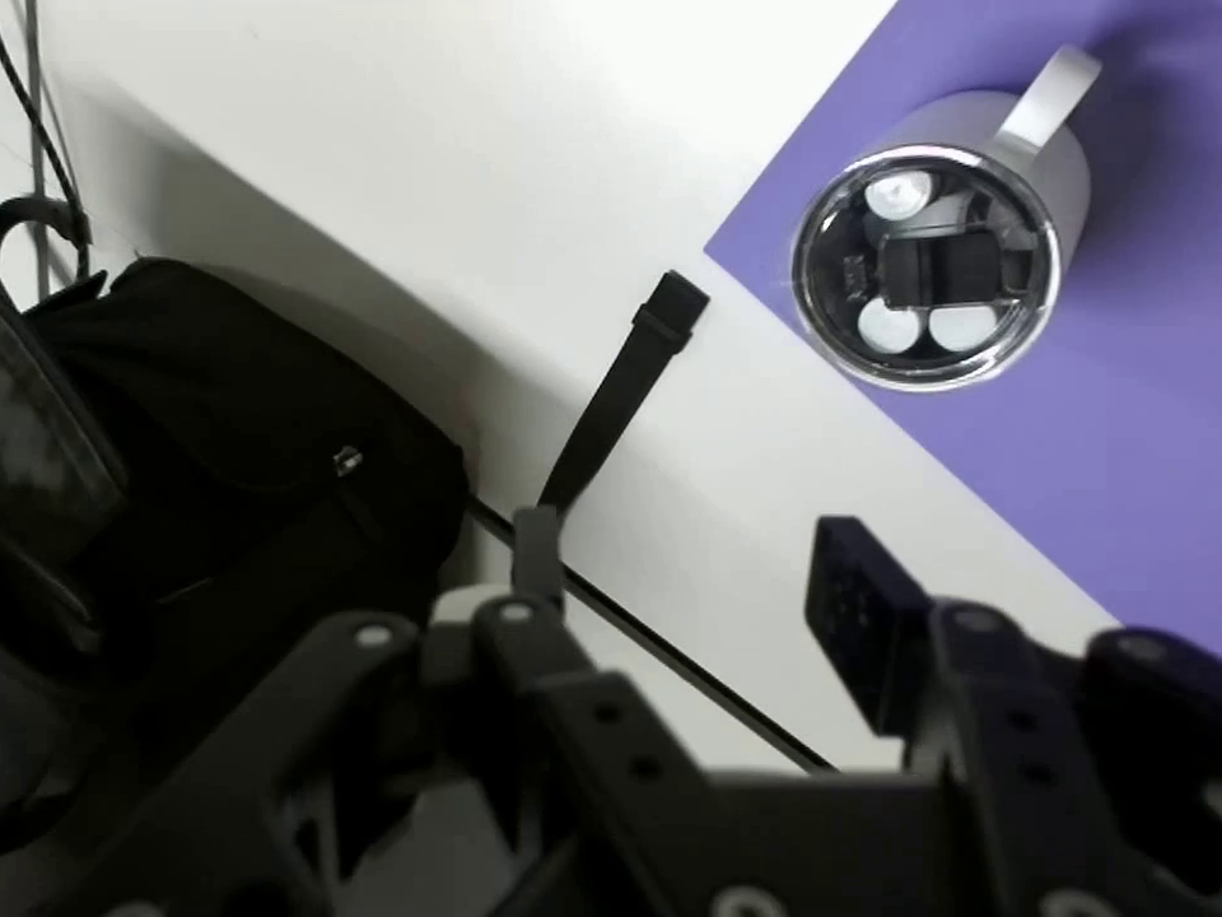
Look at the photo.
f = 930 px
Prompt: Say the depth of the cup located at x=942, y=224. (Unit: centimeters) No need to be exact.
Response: It's about 31 centimeters away.

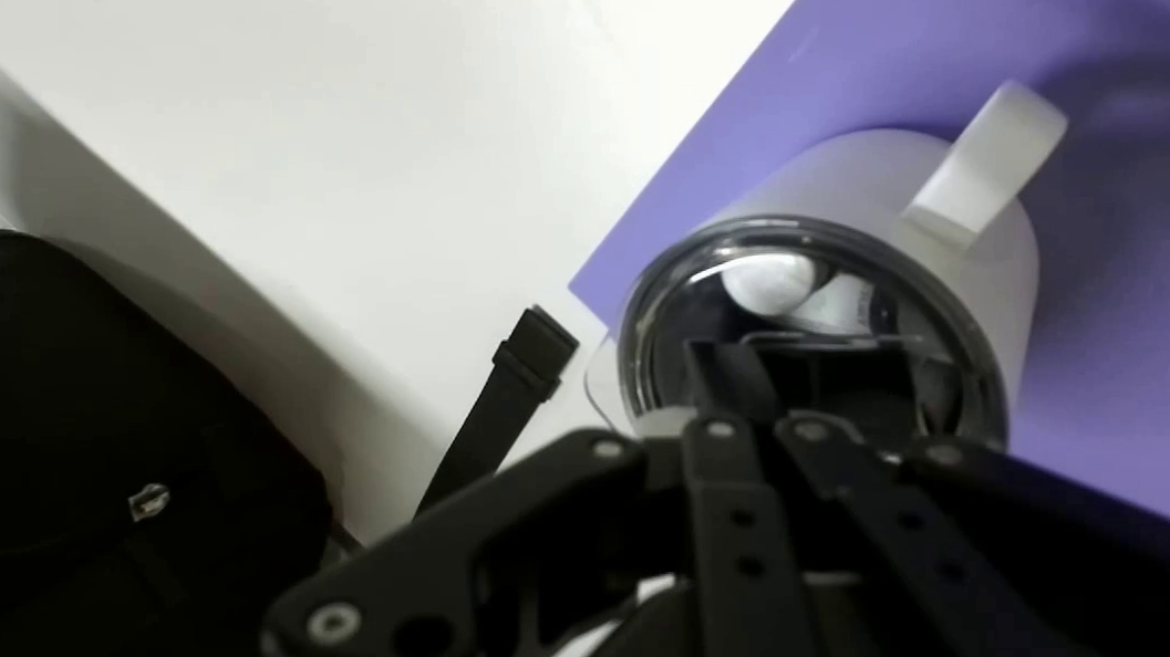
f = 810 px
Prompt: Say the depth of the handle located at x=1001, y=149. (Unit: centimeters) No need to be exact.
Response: It's about 16 centimeters away.

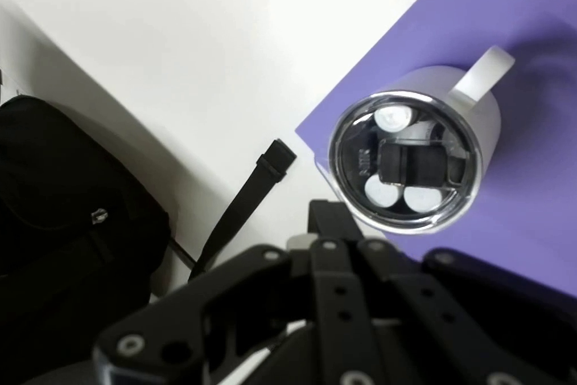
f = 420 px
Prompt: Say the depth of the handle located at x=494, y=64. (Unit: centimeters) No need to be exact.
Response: It's about 21 centimeters away.

